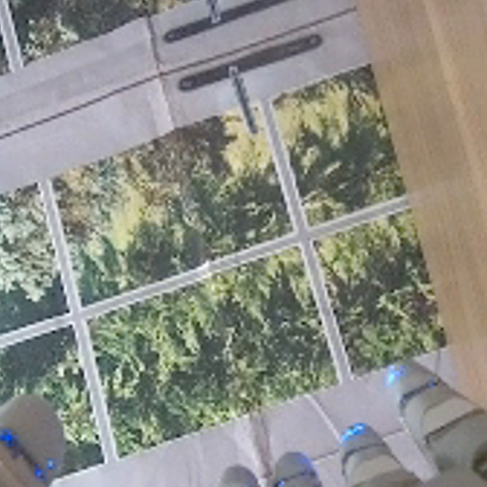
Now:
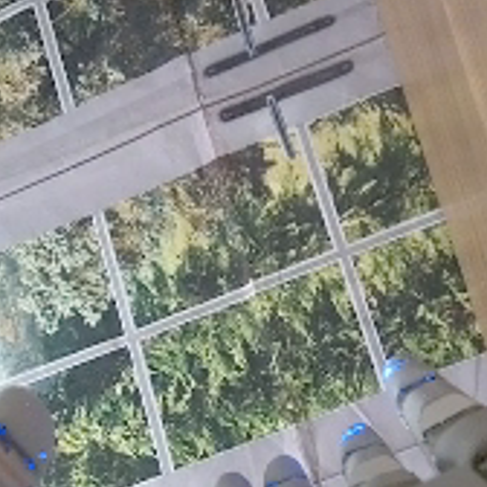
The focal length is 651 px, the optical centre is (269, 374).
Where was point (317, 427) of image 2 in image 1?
[271, 418]
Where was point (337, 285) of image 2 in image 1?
[296, 270]
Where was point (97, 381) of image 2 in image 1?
[38, 361]
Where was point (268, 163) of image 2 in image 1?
[228, 138]
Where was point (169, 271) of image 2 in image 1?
[120, 246]
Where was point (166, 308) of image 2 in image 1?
[115, 286]
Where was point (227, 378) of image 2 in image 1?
[178, 363]
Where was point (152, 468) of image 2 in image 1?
[94, 455]
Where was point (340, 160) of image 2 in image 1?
[304, 139]
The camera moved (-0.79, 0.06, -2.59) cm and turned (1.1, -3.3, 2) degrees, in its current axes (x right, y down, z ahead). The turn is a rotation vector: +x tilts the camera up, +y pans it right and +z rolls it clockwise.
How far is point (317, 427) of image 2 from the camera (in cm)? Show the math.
Same point in image 1: (271, 418)
Lens distortion: small
Corrected for the turn = (271, 418) rotated by (-1.1, 3.3, -2) degrees = (310, 430)
Shift in x = 310 - 317 = -7 px, too small to triangulate
Depth by eye ≈ 54.3 cm
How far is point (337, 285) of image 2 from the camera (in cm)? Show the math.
Same point in image 1: (296, 270)
Lens distortion: small, but non-square pixels can throw off triangulation
Depth by eye ≈ 55.7 cm
